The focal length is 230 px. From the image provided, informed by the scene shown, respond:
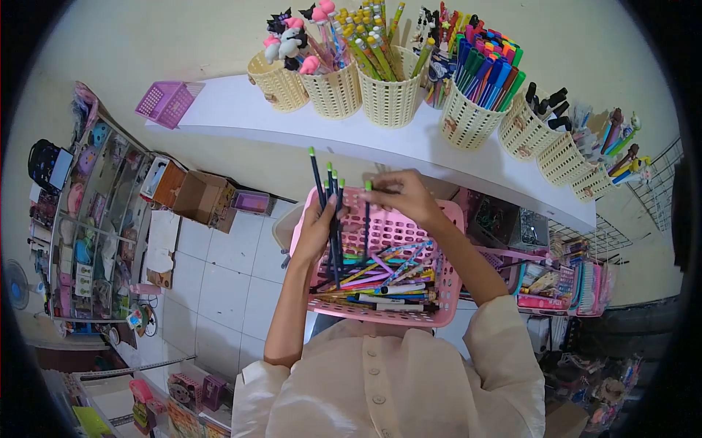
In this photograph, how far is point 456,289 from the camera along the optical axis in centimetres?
35.0

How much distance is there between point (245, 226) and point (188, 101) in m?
1.112

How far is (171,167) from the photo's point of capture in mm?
1395

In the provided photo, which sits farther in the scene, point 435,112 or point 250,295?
point 250,295

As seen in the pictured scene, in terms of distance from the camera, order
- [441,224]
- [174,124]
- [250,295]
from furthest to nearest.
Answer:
1. [250,295]
2. [174,124]
3. [441,224]

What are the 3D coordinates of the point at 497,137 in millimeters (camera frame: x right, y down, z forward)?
(247, -125, 290)

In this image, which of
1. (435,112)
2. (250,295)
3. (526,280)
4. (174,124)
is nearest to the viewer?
(435,112)

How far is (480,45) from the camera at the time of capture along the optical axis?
0.144m

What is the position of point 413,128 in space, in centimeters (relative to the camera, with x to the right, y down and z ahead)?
(10.2, -13.0, 31.3)

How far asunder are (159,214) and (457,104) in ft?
6.726

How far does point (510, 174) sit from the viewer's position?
0.275m

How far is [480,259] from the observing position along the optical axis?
0.279 m

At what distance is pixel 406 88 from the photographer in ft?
0.772

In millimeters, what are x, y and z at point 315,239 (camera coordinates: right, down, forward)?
(-43, 36, 316)

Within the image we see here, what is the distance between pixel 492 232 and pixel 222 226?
4.718 ft

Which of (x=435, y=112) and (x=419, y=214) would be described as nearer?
(x=419, y=214)

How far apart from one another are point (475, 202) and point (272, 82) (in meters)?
0.543

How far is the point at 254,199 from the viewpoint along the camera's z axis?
1397 millimetres

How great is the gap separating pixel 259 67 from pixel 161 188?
68.61 inches

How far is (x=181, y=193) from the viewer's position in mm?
1268

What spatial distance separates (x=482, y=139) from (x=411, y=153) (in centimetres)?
10.7

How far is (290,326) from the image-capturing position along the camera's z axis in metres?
0.308

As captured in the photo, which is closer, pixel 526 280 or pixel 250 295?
pixel 526 280
